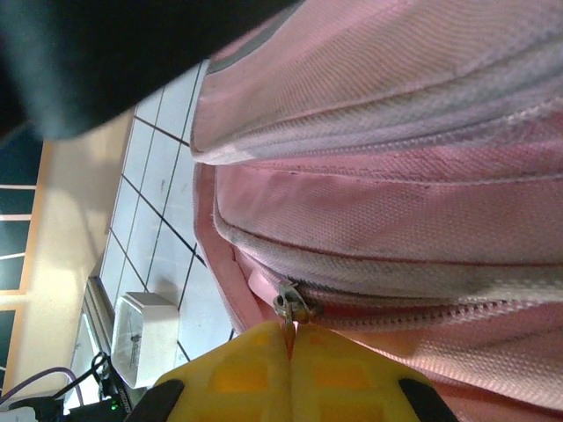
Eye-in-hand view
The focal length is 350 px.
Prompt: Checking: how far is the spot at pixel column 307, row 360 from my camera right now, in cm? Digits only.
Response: 7.0

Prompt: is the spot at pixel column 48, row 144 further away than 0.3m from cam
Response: Yes.

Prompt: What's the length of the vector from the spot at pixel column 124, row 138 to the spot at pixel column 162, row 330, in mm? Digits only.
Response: 418

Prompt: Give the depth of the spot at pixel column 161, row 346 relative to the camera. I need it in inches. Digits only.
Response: 14.4

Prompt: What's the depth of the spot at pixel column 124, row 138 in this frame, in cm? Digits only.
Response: 64.5

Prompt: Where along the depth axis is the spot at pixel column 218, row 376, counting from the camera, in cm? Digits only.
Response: 6.8

